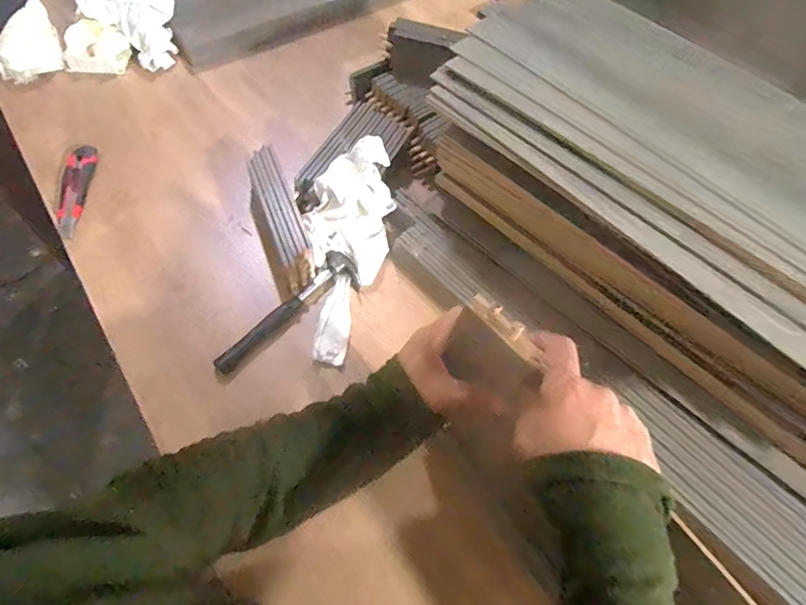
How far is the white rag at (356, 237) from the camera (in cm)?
65.6
